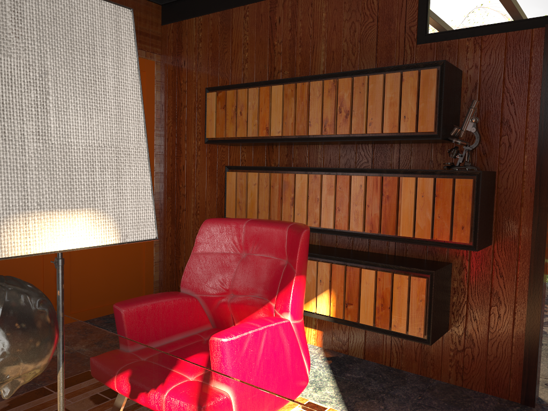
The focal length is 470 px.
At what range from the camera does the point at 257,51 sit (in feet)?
11.2

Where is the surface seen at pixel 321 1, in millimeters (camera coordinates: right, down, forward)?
(307, -1321, 3078)

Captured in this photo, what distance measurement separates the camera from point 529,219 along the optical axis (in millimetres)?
2415

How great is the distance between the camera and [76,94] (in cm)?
50

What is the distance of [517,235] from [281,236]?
1.30 metres

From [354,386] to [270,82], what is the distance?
1872 mm

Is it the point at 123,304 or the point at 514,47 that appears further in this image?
the point at 514,47

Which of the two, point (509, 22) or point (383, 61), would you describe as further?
point (383, 61)

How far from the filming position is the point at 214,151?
3.70 m

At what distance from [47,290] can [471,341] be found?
111 inches

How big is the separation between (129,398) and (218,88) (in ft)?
8.13

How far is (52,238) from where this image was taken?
0.48 meters

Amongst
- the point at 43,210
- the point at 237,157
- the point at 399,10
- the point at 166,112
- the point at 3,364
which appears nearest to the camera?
the point at 43,210

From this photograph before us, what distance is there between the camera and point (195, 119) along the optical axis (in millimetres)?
3816

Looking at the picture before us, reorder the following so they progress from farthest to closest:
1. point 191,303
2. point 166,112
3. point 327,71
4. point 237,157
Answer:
1. point 166,112
2. point 237,157
3. point 327,71
4. point 191,303

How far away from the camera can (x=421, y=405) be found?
2.42 m

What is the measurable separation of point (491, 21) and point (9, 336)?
105 inches

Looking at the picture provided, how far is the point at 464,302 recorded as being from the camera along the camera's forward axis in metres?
2.62

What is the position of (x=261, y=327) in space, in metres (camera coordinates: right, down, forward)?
(-0.04, 0.41, 1.60)

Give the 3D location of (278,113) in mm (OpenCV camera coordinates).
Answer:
(25, -571, 2933)

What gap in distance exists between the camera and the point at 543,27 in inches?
92.4

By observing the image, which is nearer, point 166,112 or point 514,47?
point 514,47

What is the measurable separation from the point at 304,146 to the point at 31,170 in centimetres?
280
